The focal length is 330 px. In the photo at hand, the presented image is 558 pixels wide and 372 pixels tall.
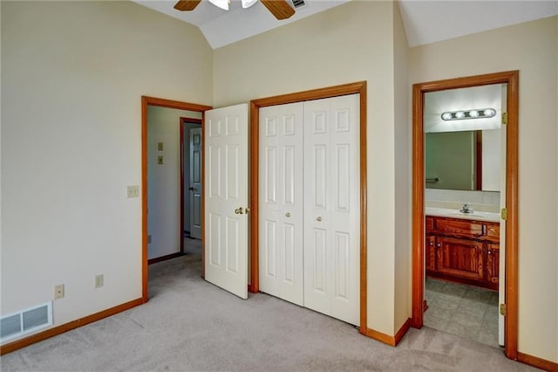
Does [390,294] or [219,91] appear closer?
[390,294]

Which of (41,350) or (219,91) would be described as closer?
(41,350)

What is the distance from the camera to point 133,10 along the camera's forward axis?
3057 mm

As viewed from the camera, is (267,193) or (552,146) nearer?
(552,146)

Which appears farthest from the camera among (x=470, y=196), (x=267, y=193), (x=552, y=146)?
(x=470, y=196)

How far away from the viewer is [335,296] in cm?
290

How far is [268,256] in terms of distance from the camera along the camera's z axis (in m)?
3.40

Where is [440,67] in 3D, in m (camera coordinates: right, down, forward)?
(1.27, -0.93, 2.60)

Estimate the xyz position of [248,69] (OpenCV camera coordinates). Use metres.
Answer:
(-0.32, -1.21, 3.45)

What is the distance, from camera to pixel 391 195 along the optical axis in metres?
2.48

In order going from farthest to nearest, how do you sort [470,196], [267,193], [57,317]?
[470,196], [267,193], [57,317]

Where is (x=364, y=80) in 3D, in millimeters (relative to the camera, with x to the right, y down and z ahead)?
(665, -821, 2594)

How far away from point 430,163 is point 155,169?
3711mm

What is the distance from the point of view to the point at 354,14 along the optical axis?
263cm

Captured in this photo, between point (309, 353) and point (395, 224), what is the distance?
1.12 meters

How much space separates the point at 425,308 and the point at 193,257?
317 centimetres

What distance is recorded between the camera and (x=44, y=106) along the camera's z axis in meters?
2.54

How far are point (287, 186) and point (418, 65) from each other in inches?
60.2

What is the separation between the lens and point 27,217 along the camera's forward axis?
8.14 feet

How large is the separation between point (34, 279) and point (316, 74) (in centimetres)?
279

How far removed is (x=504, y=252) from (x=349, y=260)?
1.14 meters

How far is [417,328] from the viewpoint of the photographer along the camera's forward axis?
2.77 m

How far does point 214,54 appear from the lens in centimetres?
379
